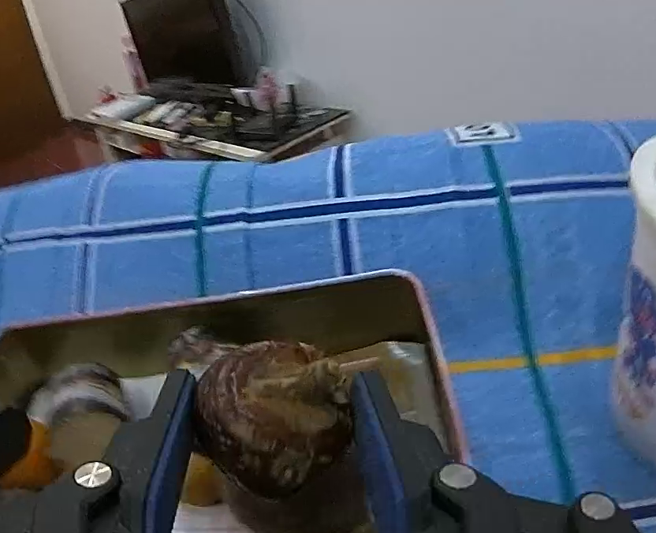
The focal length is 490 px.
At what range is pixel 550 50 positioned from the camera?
94.4cm

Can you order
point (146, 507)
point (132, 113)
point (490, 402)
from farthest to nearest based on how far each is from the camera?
point (132, 113)
point (490, 402)
point (146, 507)

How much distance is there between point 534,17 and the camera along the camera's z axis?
925 millimetres

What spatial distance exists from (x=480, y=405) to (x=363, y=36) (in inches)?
52.54

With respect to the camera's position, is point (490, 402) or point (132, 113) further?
point (132, 113)

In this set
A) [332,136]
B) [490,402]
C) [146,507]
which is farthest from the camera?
[332,136]

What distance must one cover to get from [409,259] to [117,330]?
0.453 ft

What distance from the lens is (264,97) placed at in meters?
1.52

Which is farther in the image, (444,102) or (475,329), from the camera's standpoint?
(444,102)

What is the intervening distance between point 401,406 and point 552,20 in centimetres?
104.4

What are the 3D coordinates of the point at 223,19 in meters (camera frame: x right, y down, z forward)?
(-0.343, -0.858, 1.493)

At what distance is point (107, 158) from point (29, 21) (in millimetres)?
2348

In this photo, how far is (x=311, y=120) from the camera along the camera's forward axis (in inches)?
59.02

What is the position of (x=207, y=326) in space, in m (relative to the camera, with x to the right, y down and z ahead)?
(-0.051, 0.026, 0.203)

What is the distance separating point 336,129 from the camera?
1504 millimetres

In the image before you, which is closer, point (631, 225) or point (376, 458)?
point (376, 458)

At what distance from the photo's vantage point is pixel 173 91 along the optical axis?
1.99m

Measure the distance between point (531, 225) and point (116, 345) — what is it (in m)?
0.20

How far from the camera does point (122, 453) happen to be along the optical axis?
8.3cm

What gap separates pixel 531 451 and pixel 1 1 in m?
4.84

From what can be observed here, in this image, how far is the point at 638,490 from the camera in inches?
5.38

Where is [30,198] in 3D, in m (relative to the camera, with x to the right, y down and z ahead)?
(-0.210, -0.049, 0.295)

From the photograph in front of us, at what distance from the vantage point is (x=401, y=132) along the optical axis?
1.42 meters
